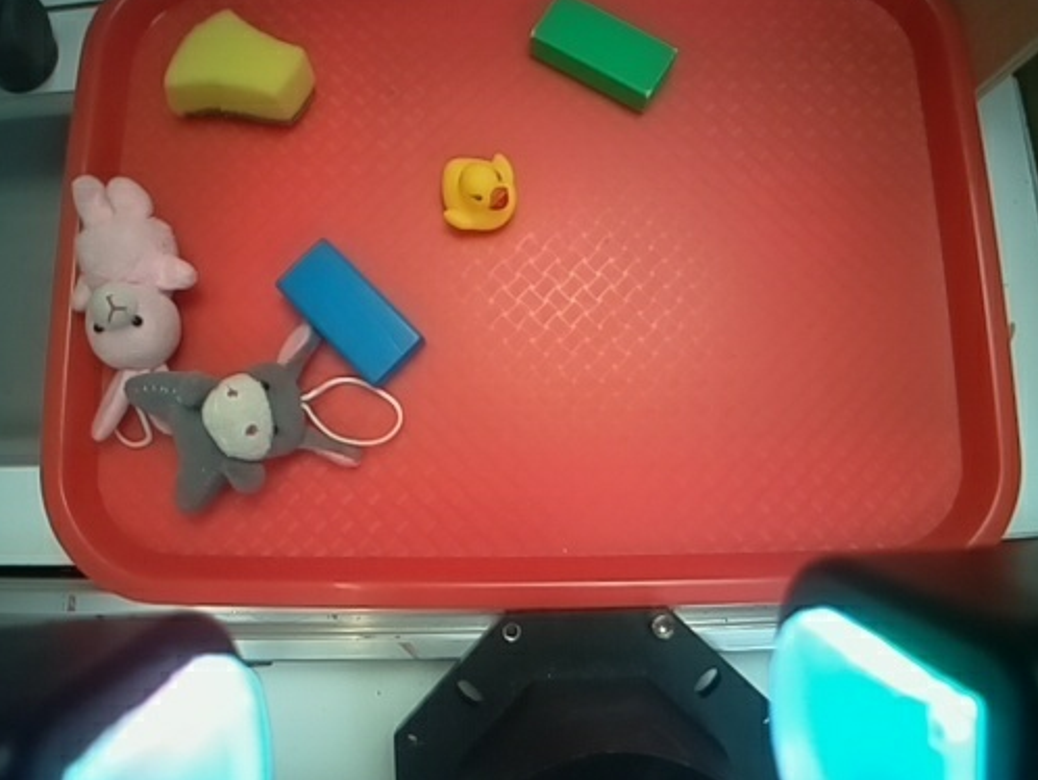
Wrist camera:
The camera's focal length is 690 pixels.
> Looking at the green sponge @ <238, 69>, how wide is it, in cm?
Looks like 3.9 cm.
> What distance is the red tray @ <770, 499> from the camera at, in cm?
28.2 cm from the camera.
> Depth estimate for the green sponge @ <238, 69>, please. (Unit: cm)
27.9 cm.
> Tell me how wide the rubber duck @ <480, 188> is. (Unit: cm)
About 3.0 cm.
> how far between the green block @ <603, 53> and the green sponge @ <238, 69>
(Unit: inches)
About 6.1 in.
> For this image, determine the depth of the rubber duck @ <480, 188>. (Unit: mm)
The rubber duck @ <480, 188> sits about 279 mm away.
